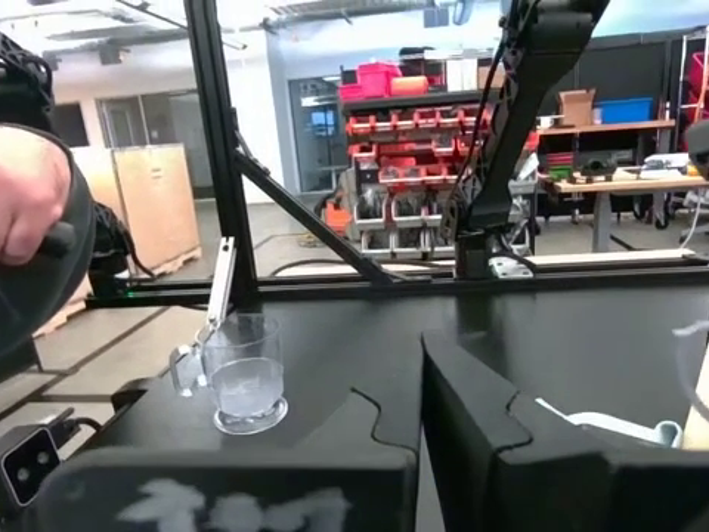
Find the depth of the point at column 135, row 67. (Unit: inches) 172.0 inches
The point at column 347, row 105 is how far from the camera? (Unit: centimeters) 212.1 centimeters
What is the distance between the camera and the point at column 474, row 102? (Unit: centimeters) 201.3 centimeters
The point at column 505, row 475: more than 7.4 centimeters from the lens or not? No
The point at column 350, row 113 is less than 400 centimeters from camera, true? Yes
